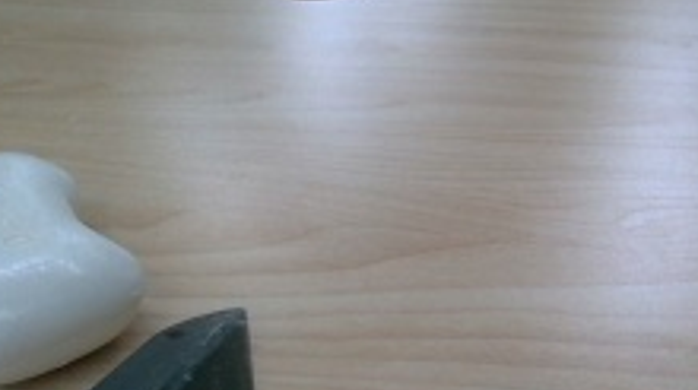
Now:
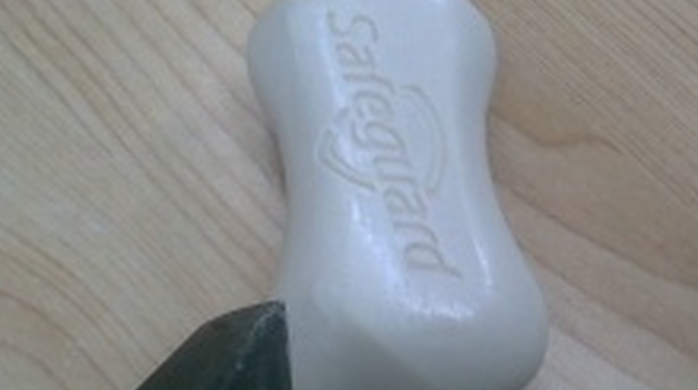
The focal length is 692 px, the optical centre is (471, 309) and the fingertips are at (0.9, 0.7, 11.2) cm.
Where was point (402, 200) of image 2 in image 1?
out of view
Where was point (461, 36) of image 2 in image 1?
[30, 165]
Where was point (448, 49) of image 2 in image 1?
[23, 170]
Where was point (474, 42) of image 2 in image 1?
[43, 169]
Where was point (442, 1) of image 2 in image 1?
[13, 155]
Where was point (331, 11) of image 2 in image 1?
out of view
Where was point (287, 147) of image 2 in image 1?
out of view
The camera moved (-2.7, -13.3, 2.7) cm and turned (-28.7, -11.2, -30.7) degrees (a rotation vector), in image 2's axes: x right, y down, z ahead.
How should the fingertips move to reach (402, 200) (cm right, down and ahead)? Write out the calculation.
Same point in image 1: out of view, so can't triangulate
Depth: about 12.0 cm
Right of the camera = (x - centre x) * depth / focal length = (402 - 471) * 12.0 / 692 = -1.2 cm
Down from the camera = (y - centre y) * depth / focal length = (200 - 309) * 12.0 / 692 = -1.9 cm
From the fingertips = (right, down, depth) - fingertips = (-1.2, -1.9, 12.0) - (0.9, 0.7, 11.2) = (-2.1, -2.6, 0.8) cm
Between the fingers? no
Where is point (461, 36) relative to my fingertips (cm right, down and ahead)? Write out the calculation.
Same point in image 1: (30, 165)
Lens distortion: small
Corrected for the turn = (30, 165) rotated by (28.7, 11.2, 30.7) degrees = (346, -479)
Shift in y = -479 - 36 = -515 px
Pixels from centre = -479 - 309 = -788 px
Depth = (focal length * move down - pixels from centre * move ahead) / shift = (692 * (-13.3) - (-788) * 2.7) / (-515) = (-9203.6 - (-2127.6)) / (-515) = -7076 / (-515) = 13.7 cm
Right of the camera = (x - centre x) * depth / focal length = (461 - 471) * 13.7 / 692 = -0.2 cm
Down from the camera = (y - centre y) * depth / focal length = (36 - 309) * 13.7 / 692 = -5.4 cm
From the fingertips = (right, down, depth) - fingertips = (-0.2, -5.4, 13.7) - (0.9, 0.7, 11.2) = (-1.1, -6.1, 2.5) cm
Between the fingers? no
